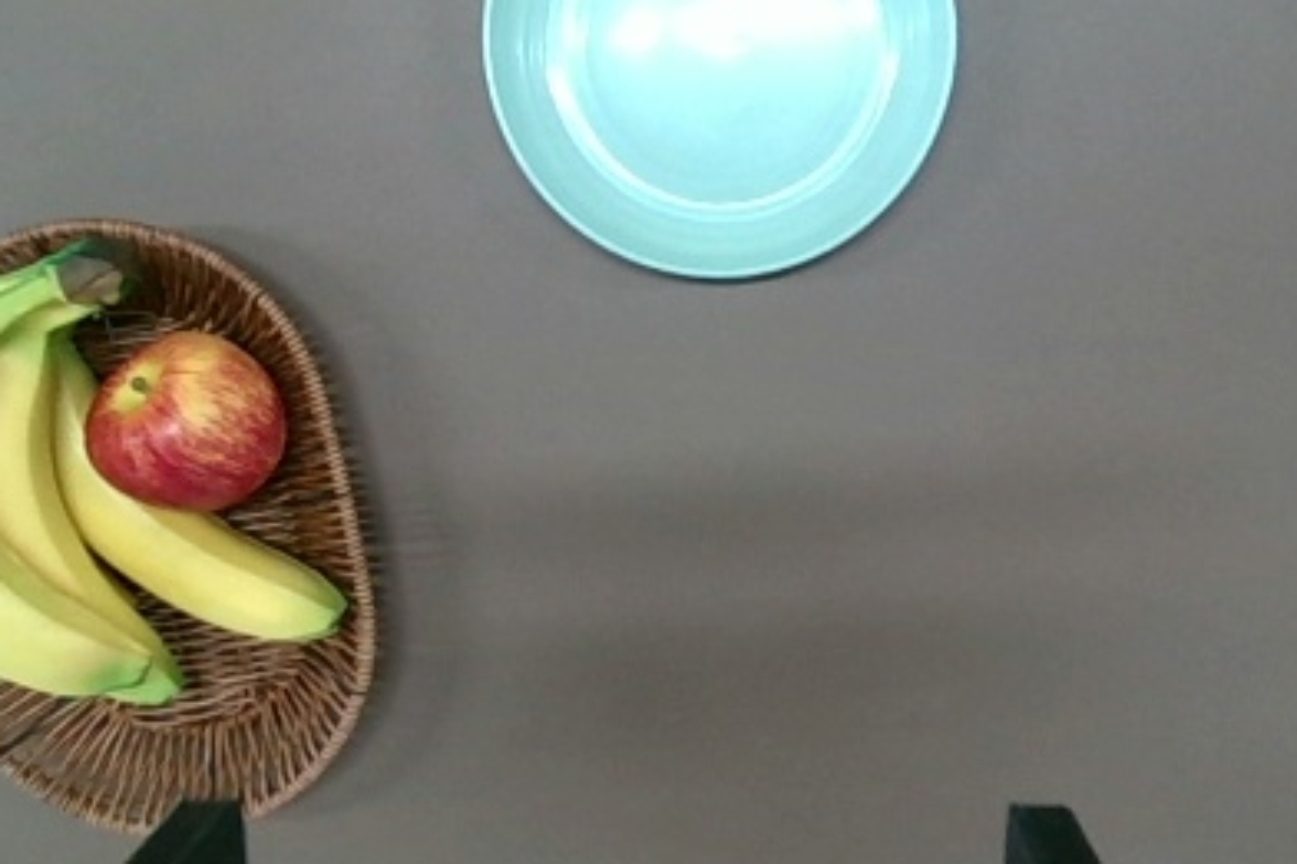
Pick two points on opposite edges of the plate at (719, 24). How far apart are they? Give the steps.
True size ~ 19.7 cm
Edges: (484, 36), (954, 36)
Size in pixels = 954 - 484 = 470 px
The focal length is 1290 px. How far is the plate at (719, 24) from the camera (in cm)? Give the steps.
Depth = focal length * true size / size in pixels = 1290 * 19.7 / 470 = 54.1 cm
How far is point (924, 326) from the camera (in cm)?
56.6
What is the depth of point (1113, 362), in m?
0.564
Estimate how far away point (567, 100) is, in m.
0.553
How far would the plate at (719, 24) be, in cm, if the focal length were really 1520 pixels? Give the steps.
Depth = focal length * true size / size in pixels = 1520 * 19.7 / 470 = 63.7 cm
